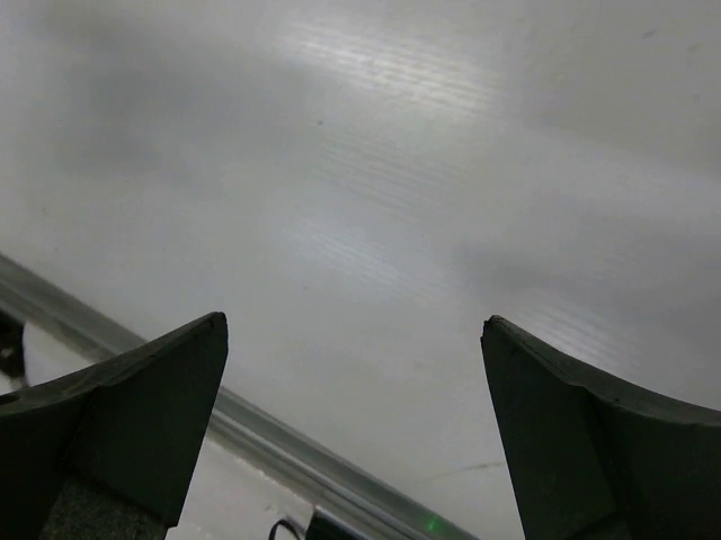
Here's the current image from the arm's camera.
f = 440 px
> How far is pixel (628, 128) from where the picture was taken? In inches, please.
8.6 inches.
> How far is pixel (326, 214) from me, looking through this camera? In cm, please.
30.6 centimeters.
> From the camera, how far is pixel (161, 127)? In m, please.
0.345 meters.
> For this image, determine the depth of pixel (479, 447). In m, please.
0.309 meters.
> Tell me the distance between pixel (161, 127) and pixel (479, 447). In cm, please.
33.9 centimeters.
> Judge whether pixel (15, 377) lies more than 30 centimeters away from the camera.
Yep.
